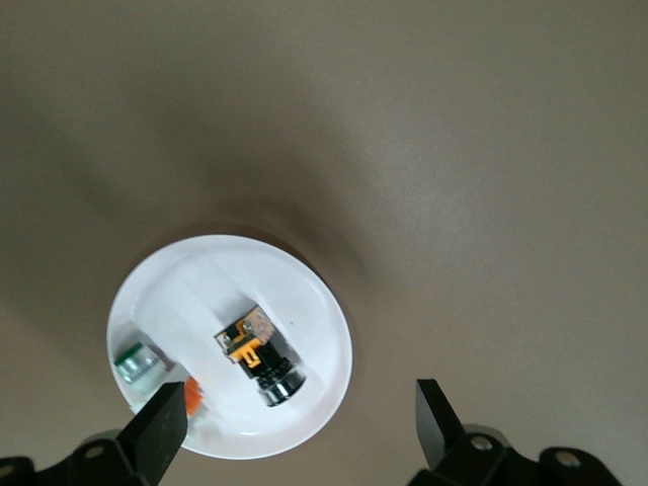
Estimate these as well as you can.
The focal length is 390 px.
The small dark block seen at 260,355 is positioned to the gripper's left.
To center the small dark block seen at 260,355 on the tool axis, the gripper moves 1.3 inches to the left and 1.2 inches down.
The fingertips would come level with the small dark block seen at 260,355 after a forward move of 4.1 inches.
